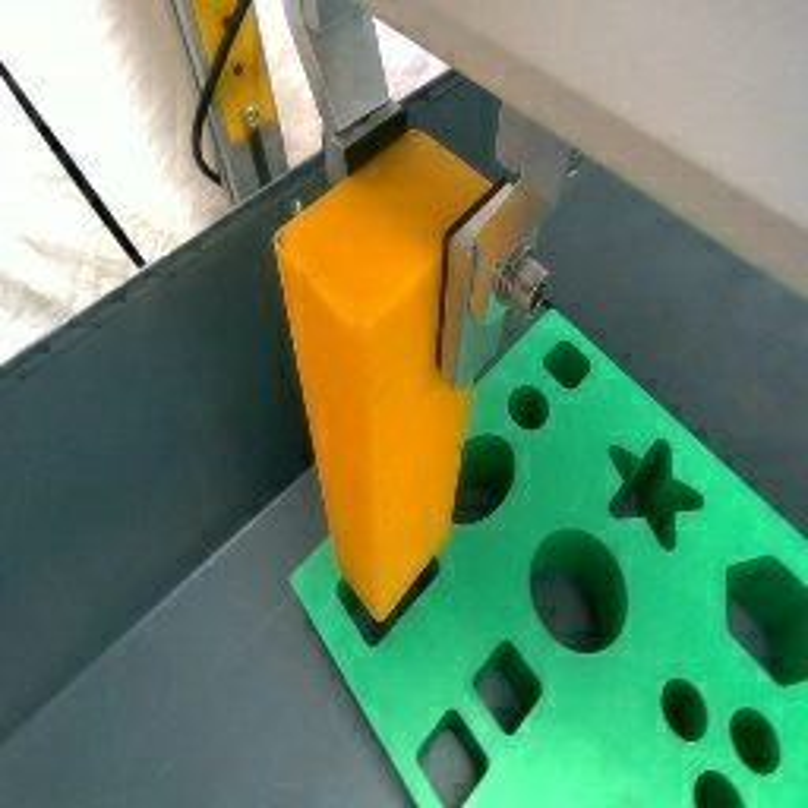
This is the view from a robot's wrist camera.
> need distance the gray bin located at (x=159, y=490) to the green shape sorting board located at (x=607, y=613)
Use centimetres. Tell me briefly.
I'd say 27.6 cm.
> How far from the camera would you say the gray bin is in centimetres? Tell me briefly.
Its depth is about 30.0 cm.
